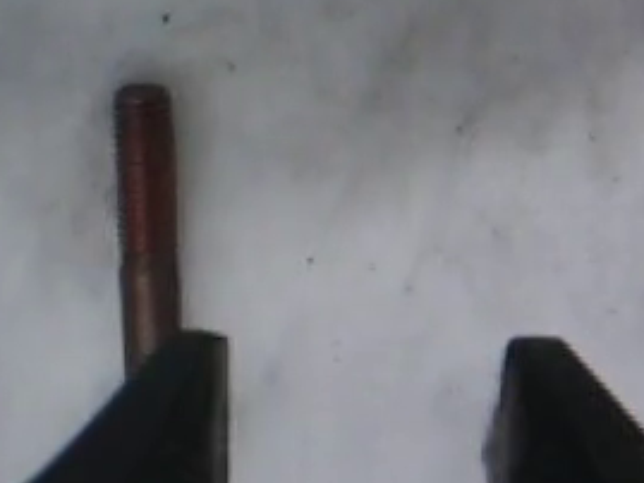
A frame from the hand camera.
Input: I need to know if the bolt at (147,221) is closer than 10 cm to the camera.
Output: no
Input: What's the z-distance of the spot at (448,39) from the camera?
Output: I'd estimate 20.4 cm.
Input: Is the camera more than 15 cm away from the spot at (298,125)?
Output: yes
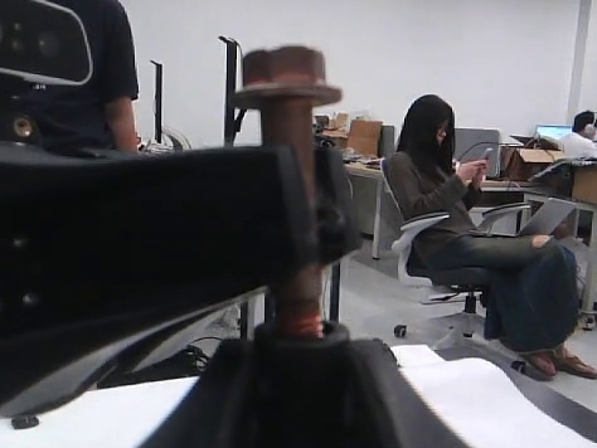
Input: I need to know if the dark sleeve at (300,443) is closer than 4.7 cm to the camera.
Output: no
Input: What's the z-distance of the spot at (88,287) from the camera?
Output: I'd estimate 11.2 cm.
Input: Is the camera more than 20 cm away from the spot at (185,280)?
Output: no
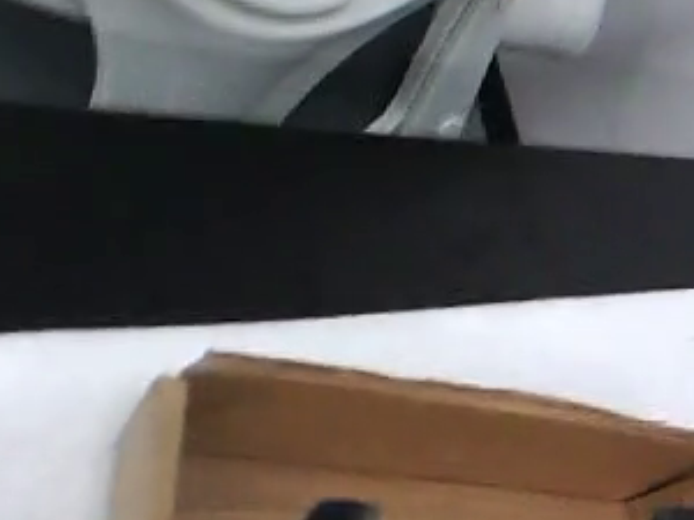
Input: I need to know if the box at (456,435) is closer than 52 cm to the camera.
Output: yes
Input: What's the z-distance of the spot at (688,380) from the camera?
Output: I'd estimate 35.1 cm.
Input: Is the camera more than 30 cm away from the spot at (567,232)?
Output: yes
